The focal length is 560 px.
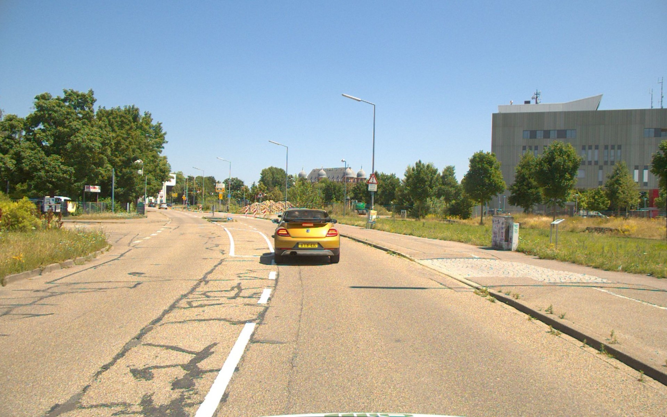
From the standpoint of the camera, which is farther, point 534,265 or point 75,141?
point 75,141

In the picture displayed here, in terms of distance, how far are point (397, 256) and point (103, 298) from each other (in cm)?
998

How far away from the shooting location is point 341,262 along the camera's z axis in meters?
14.8

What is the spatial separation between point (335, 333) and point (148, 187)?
59599 mm

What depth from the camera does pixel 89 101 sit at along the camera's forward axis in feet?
150

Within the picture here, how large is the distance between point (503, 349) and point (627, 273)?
8.47 metres

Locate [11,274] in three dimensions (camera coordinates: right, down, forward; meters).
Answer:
(-6.75, 1.37, 11.56)

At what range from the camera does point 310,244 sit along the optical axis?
46.5 feet

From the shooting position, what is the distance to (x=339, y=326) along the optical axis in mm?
7370

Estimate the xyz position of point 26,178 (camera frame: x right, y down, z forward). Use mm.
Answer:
(-24023, -1936, 43111)

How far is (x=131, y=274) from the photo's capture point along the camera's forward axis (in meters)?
13.0

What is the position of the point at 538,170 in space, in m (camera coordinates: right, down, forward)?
(15.20, -2.51, 42.61)

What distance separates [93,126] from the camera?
46146 millimetres

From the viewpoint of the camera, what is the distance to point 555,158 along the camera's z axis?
4284 centimetres

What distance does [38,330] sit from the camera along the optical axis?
23.6 feet

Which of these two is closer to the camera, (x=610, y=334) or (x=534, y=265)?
(x=610, y=334)

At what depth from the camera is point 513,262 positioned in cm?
1548

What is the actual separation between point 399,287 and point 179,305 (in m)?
4.19

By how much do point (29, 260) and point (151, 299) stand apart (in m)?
4.62

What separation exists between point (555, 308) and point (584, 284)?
3038 mm

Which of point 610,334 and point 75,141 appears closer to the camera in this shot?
point 610,334

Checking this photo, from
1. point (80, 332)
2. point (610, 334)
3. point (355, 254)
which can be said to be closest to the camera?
point (610, 334)

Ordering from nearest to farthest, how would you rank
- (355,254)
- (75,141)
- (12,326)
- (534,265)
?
1. (12,326)
2. (534,265)
3. (355,254)
4. (75,141)
